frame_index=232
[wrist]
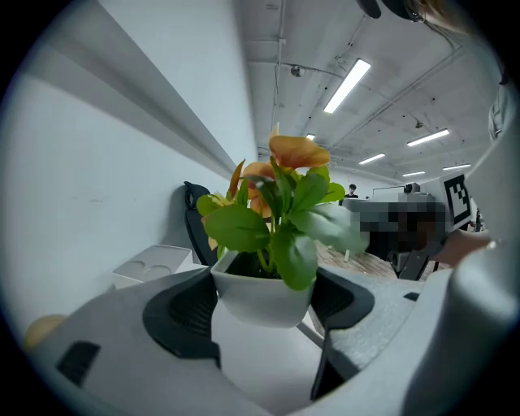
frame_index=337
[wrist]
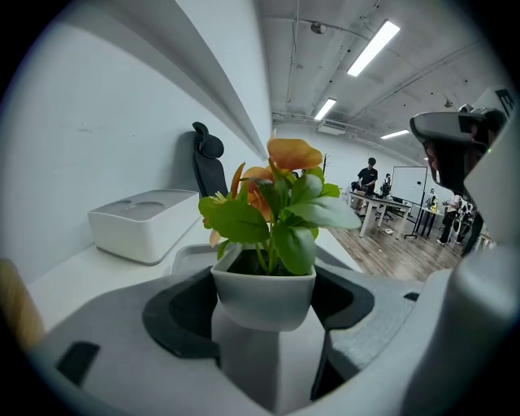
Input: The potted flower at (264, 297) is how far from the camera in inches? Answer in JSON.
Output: {"answer_in": 3.2}
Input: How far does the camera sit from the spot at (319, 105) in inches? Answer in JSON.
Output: {"answer_in": 116.8}
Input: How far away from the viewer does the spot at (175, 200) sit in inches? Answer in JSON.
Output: {"answer_in": 10.7}
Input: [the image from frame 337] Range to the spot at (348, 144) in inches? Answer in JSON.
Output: {"answer_in": 165.8}
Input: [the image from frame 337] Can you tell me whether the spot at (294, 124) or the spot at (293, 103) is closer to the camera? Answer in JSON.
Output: {"answer": "spot at (293, 103)"}
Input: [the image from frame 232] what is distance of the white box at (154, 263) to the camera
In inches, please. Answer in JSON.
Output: {"answer_in": 12.1}
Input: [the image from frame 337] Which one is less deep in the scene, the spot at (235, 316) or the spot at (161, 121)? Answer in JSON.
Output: {"answer": "spot at (235, 316)"}
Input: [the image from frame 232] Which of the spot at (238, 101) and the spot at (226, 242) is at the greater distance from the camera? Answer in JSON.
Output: {"answer": "spot at (238, 101)"}
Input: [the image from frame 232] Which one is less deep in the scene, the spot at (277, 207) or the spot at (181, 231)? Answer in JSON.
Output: {"answer": "spot at (277, 207)"}
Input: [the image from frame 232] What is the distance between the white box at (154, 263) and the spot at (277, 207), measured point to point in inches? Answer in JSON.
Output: {"answer_in": 18.2}
